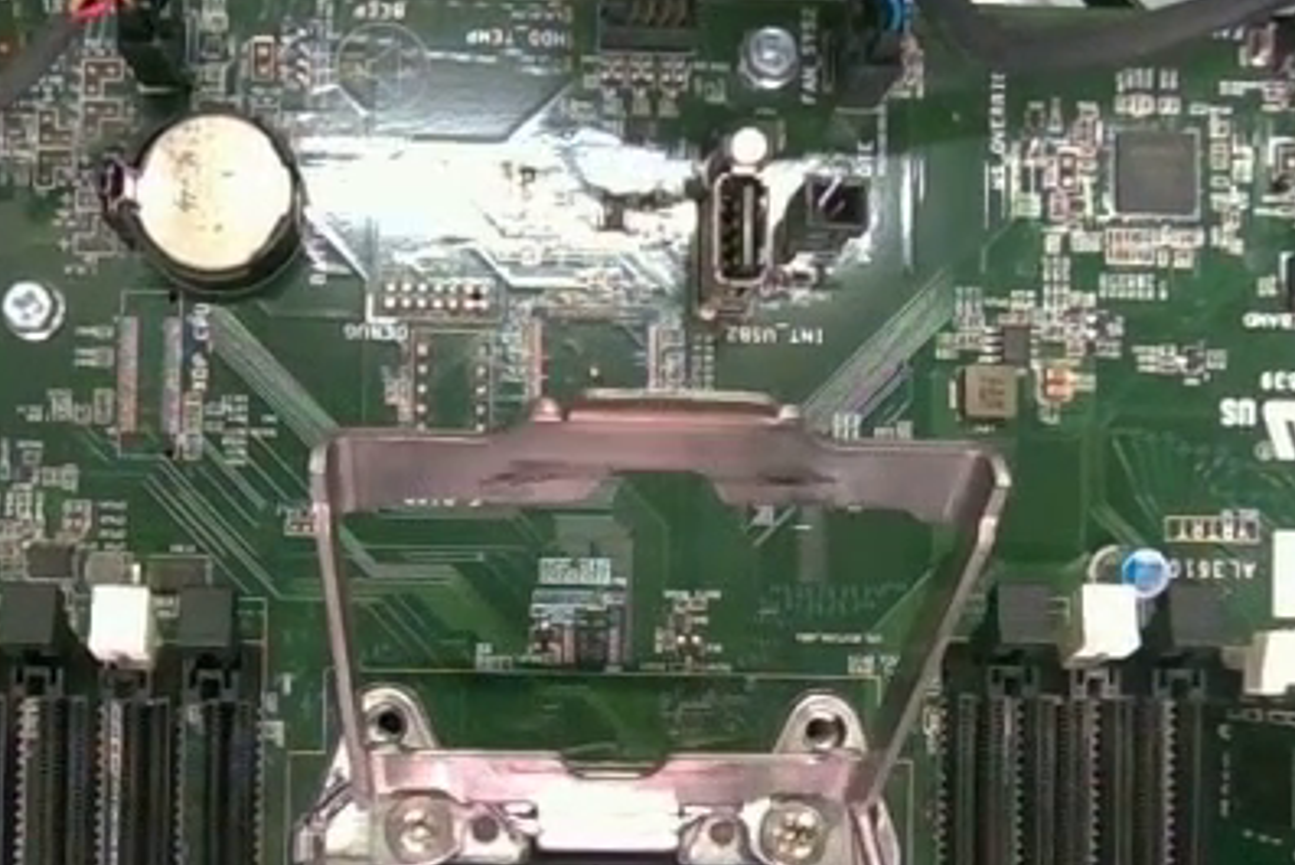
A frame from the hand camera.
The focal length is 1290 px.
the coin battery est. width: 2 centimetres.
